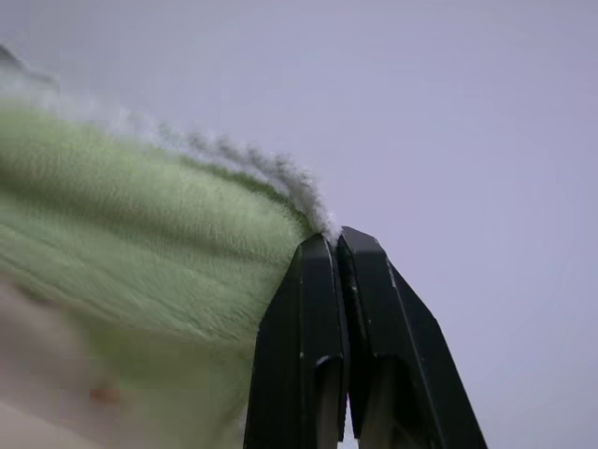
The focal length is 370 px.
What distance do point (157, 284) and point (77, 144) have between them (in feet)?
0.144

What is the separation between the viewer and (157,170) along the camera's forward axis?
0.325 feet

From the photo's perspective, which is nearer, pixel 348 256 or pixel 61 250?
pixel 348 256

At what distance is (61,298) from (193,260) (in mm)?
46

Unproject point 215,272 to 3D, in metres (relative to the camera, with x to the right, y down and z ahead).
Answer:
(-0.020, 0.013, 0.095)

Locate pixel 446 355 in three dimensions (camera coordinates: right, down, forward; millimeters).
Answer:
(26, 22, 62)

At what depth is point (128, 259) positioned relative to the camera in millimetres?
99

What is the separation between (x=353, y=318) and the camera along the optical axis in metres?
0.067

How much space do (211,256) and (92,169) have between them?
0.040m

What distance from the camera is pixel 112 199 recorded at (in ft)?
0.320

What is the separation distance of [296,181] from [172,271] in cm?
4.0

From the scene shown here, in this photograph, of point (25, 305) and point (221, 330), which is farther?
point (25, 305)

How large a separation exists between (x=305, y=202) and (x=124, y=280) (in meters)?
0.053

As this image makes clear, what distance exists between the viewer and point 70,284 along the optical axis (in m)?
0.104

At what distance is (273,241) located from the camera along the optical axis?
0.092 meters

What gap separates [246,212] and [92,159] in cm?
4.5

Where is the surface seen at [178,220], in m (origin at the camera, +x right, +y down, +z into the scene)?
(-0.030, -0.001, 0.095)

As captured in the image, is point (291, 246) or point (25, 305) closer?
point (291, 246)

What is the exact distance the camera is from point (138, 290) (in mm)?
99

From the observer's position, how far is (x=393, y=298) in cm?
6.7

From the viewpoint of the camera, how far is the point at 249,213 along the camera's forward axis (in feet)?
0.312
